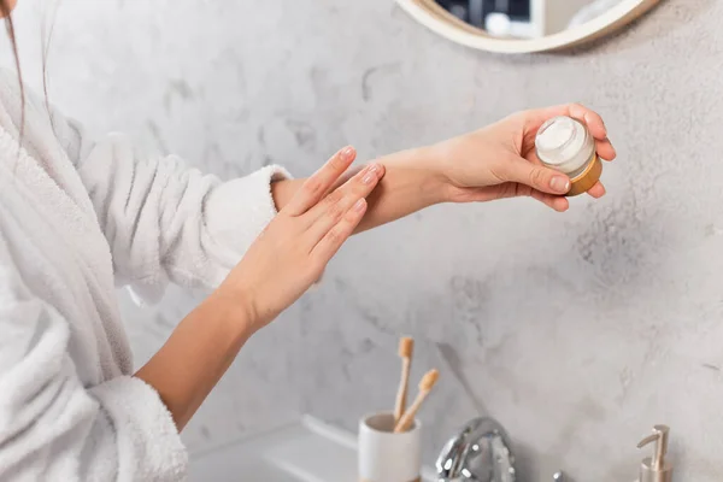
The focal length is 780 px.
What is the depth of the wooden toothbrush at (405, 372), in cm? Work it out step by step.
Opposite edges: (407, 336), (396, 424)
Actual size parallel to the image plane ~ 11.3 cm
Size in the image = sqrt((407 - 396)**2 + (424 - 336)**2) = 89 px
Depth = focal length * actual size / size in the image = 780 * 11.3 / 89 = 99.0 cm
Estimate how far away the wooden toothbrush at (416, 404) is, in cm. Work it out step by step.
Opposite edges: (435, 368), (398, 432)
Actual size parallel to the image plane ~ 9.0 cm
Size in the image = sqrt((435 - 398)**2 + (432 - 368)**2) = 74 px
Depth = focal length * actual size / size in the image = 780 * 9.0 / 74 = 94.9 cm
